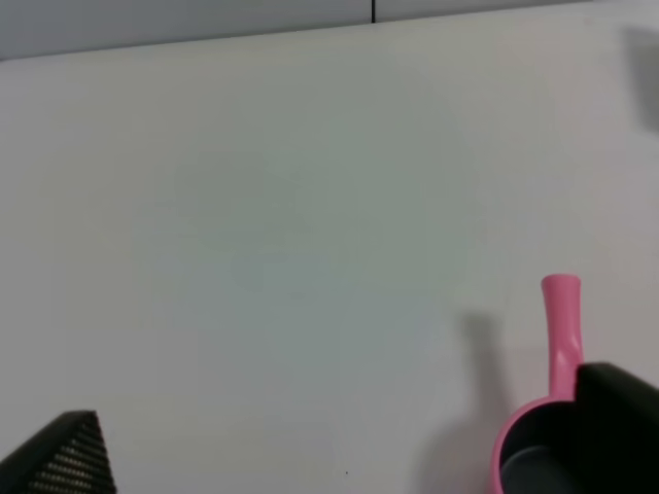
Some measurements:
The surface at (280,168) — depth?
The surface at (280,168) sits 536 mm from the camera.

Can you tell me which is farther away, the surface at (19,327) or the surface at (313,452)?
Of the two, the surface at (19,327) and the surface at (313,452), the farther is the surface at (19,327).

What's the depth to the surface at (588,183)?
The distance from the camera to the surface at (588,183) is 500 mm.

Compared with the surface at (436,147), is the surface at (146,23) closer to the camera? True or false?
False

What's the 3D distance the surface at (19,327) to the surface at (436,147)?
As the crow flies, the surface at (19,327) to the surface at (436,147) is 355 mm.

